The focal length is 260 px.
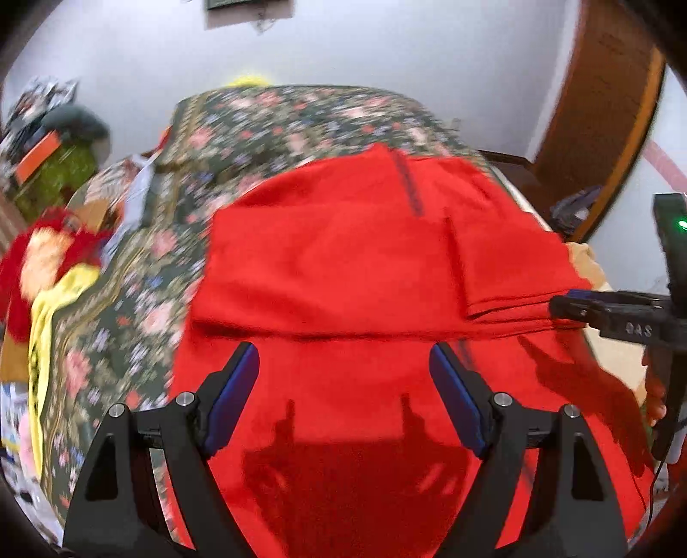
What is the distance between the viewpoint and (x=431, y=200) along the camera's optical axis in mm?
316

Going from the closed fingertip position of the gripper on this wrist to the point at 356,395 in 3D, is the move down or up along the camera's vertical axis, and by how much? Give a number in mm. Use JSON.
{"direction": "down", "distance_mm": 59}

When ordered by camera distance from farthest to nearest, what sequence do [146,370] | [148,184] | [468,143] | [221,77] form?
[468,143] → [221,77] → [148,184] → [146,370]

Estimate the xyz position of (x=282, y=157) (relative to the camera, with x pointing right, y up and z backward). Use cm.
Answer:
(-11.6, 22.5, -44.9)

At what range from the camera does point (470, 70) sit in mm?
1061

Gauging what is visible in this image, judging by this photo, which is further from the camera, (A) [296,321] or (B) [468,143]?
(B) [468,143]

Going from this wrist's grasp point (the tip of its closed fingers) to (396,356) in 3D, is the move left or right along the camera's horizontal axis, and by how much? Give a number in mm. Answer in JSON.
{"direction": "right", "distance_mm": 45}

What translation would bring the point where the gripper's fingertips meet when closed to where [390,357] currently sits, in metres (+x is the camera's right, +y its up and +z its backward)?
(0.039, -0.033, -0.084)

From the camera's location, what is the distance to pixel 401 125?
0.456 metres

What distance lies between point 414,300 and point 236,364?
0.187 metres

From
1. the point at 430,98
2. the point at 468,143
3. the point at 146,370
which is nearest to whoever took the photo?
the point at 146,370

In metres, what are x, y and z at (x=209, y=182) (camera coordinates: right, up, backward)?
(-0.236, 0.167, -0.399)

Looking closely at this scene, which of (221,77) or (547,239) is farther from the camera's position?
(221,77)

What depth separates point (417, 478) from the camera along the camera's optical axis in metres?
0.139

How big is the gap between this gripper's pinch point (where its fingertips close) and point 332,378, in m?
0.088

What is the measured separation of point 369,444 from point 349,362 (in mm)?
72

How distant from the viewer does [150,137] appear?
99.1 cm

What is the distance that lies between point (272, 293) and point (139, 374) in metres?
0.172

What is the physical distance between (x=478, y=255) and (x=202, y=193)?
0.443 meters

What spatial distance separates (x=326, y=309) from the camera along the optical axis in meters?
0.237

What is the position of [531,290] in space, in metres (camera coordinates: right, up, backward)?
(0.219, -0.016, -0.251)

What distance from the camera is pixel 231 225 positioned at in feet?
1.071

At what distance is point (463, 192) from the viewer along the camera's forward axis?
1.088 ft

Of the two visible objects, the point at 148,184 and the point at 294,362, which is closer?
the point at 294,362

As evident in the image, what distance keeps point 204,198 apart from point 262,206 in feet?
0.508

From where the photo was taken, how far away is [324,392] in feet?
0.644

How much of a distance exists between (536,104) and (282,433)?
91.14 inches
